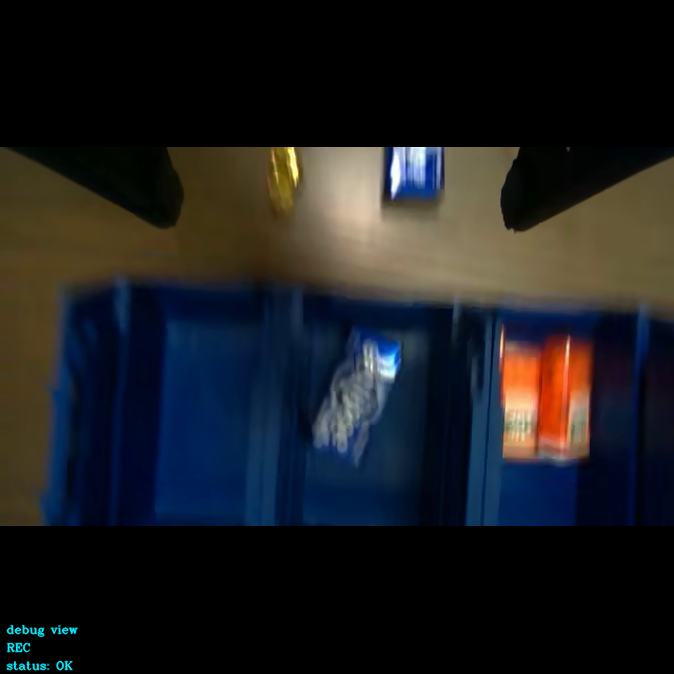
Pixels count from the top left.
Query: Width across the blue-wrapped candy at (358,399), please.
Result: 4 cm
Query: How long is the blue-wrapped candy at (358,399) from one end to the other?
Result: 8 cm
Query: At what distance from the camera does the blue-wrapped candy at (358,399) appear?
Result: 21 cm
